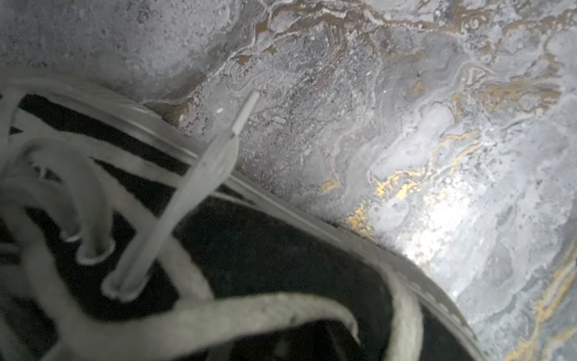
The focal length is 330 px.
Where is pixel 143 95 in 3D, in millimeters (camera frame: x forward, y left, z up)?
(131, 62, 34)

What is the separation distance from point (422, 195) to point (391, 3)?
0.071 meters

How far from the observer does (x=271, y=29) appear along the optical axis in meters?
0.129

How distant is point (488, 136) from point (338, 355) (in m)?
0.099

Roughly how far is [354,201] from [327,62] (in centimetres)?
5.3

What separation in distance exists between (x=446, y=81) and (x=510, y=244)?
6.3 cm

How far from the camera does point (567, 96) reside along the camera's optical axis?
0.439 ft

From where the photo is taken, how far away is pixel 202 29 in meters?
0.128

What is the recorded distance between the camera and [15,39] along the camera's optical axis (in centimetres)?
12.7

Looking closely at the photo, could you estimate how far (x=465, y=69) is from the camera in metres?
0.132

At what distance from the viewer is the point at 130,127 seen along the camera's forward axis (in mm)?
127

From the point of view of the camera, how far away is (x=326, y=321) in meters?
0.093

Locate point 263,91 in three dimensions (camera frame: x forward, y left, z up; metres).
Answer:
(0.132, 0.011, 0.034)

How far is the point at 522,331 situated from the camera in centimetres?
14.5

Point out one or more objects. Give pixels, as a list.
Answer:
- shoe (246, 256)
